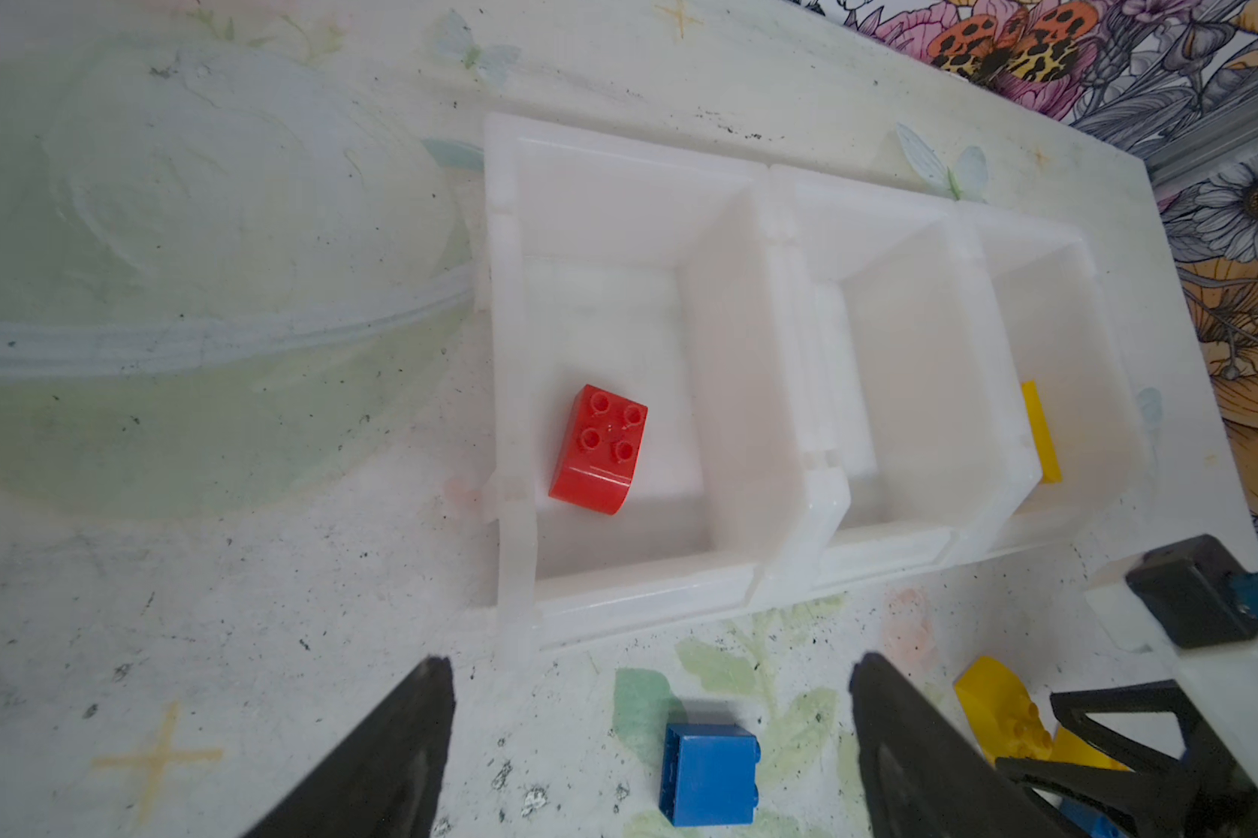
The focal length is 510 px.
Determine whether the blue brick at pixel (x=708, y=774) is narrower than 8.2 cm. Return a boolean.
True
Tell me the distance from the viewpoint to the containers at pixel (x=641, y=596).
19.0 cm
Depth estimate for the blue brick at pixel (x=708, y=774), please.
21.1 cm
